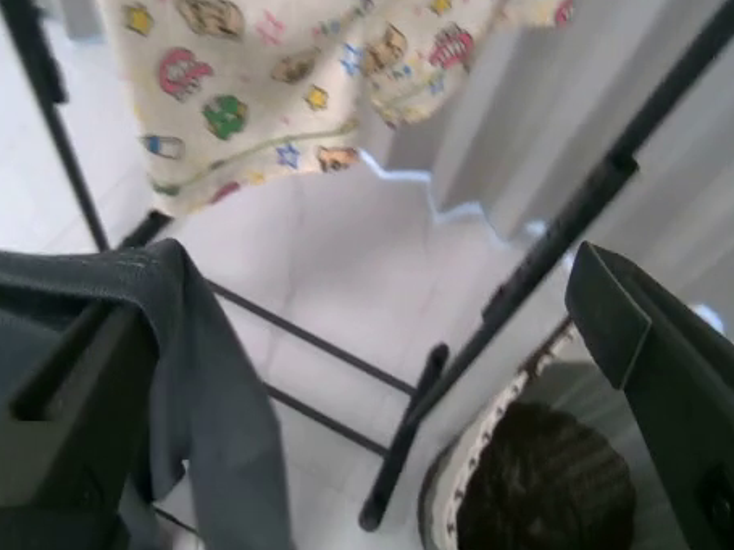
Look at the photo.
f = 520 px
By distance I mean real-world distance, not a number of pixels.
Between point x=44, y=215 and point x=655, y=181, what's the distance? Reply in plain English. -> A string stretched from point x=44, y=215 to point x=655, y=181 would measure 131.2 cm.
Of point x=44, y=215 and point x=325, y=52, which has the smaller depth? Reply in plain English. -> Of point x=44, y=215 and point x=325, y=52, the one in front from the camera's view is point x=325, y=52.
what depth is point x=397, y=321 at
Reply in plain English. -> From where the picture was taken, point x=397, y=321 is about 114.7 cm away.
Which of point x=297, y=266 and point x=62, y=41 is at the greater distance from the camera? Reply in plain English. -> Ranking point x=297, y=266 and point x=62, y=41 by depth, the farther comes out as point x=62, y=41.
